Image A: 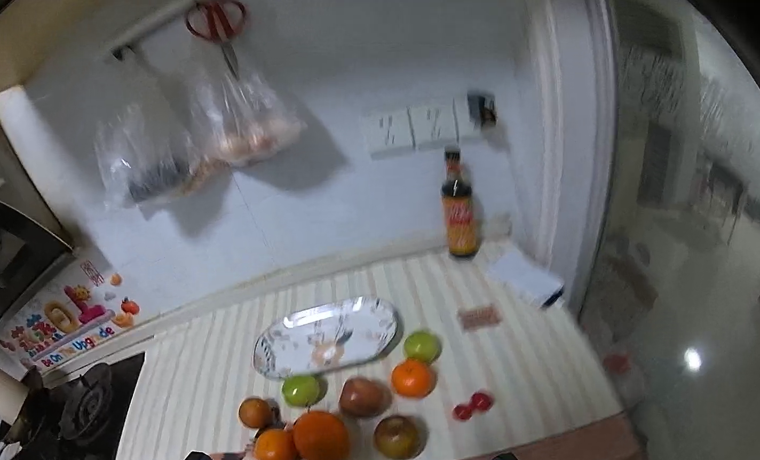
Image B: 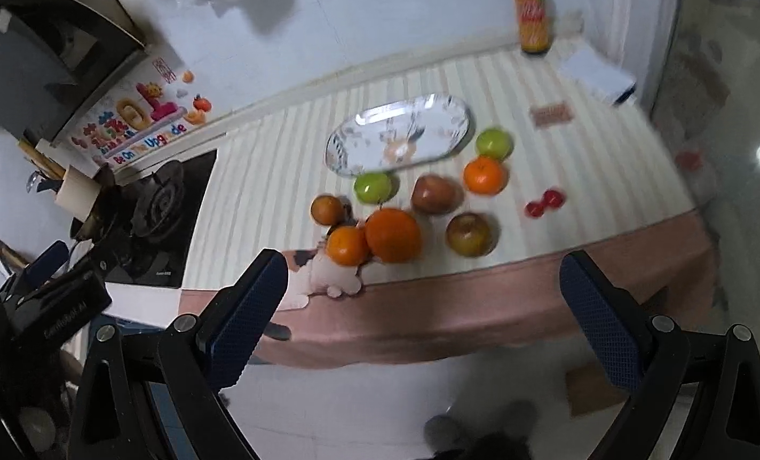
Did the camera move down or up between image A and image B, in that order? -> down
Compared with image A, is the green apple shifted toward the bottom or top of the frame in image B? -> top
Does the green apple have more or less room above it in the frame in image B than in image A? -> less
